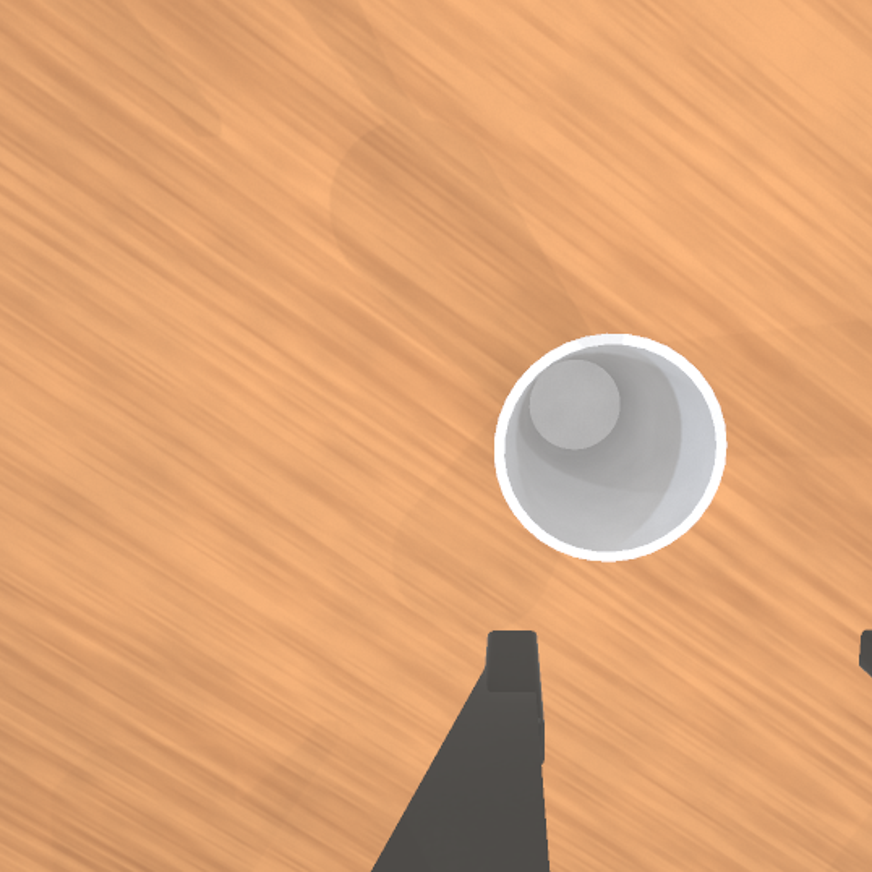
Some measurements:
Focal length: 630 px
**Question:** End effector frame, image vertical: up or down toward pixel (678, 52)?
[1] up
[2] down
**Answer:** [1]

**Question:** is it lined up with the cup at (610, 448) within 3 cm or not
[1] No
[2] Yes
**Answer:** [2]

